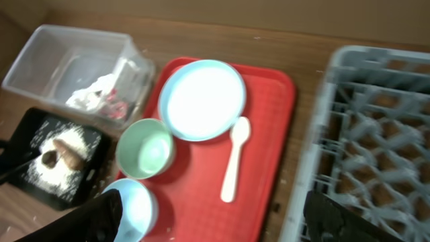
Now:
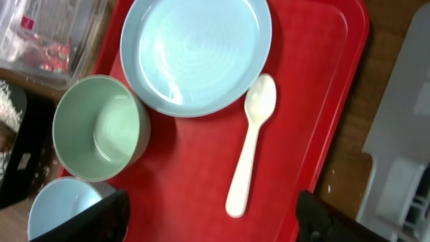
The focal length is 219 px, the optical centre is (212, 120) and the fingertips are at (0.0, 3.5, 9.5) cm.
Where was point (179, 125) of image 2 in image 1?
[192, 148]
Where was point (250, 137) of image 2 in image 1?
[235, 153]
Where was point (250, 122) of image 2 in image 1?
[234, 144]
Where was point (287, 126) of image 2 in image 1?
[256, 145]
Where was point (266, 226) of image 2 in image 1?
[247, 207]
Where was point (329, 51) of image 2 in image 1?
[276, 103]
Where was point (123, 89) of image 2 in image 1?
[162, 126]
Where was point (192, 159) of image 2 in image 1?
[200, 168]
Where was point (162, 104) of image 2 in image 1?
[182, 135]
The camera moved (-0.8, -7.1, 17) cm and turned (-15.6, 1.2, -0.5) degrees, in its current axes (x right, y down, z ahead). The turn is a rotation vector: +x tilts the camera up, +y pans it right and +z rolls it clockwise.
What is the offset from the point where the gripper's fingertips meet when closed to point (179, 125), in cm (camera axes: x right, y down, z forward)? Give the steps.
In image 1: (192, 148)
Lens distortion: small
Corrected for the turn = (192, 148) rotated by (15.6, -1.2, 0.5) degrees = (187, 88)
Shift in y = 88 - 125 = -37 px
Pixels from centre = 88 - 120 = -32 px
Depth = (focal length · move down - pixels from centre · move ahead) / shift = (219 · (-7.1) - (-32) · 17) / (-37) = (-1554.9 - (-544)) / (-37) = -1010.9 / (-37) = 27.3 cm
Right of the camera = (x - centre x) · depth / focal length = (179 - 212) · 27.3 / 219 = -4.1 cm
Down from the camera = (y - centre y) · depth / focal length = (125 - 120) · 27.3 / 219 = 0.6 cm
Offset = (right, down, depth) - fingertips = (-4.1, 0.6, 27.3) - (0.0, 3.5, 9.5) = (-4.1, -2.9, 17.8) cm
Would closing now pinch that exact spot? no
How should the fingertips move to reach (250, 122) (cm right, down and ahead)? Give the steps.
In image 1: (234, 144)
Lens distortion: small
Corrected for the turn = (234, 144) rotated by (15.6, -1.2, 0.5) degrees = (230, 84)
Shift in y = 84 - 122 = -38 px
Pixels from centre = 84 - 120 = -36 px
Depth = (focal length · move down - pixels from centre · move ahead) / shift = (219 · (-7.1) - (-36) · 17) / (-38) = (-1554.9 - (-612)) / (-38) = -942.9 / (-38) = 24.8 cm
Right of the camera = (x - centre x) · depth / focal length = (250 - 212) · 24.8 / 219 = 4.3 cm
Down from the camera = (y - centre y) · depth / focal length = (122 - 120) · 24.8 / 219 = 0.2 cm
Offset = (right, down, depth) - fingertips = (4.3, 0.2, 24.8) - (0.0, 3.5, 9.5) = (4.3, -3.3, 15.3) cm
Would closing now pinch that exact spot? no
